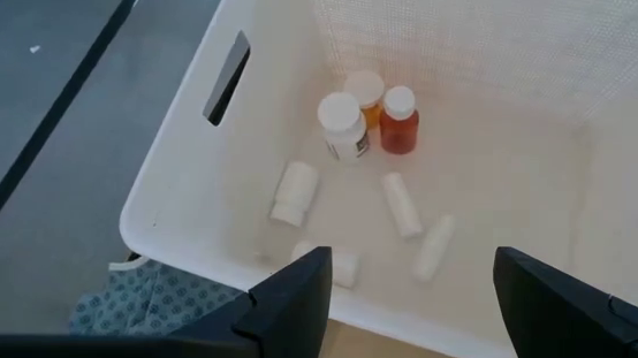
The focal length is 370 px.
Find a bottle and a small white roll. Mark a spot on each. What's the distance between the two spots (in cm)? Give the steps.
Bottle: pixel (399, 119), depth: about 37.3 cm
Small white roll: pixel (395, 190), depth: about 43.9 cm
Gap across the image: about 7.0 cm
Depth gap = 43.9 - 37.3 = 6.6 cm
Distance = sqrt(gap across the image^2 + depth gap^2) = sqrt(7.0^2 + 6.6^2) = 9.6 cm
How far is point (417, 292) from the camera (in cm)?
40.9
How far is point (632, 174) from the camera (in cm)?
37.4
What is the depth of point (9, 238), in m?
1.290
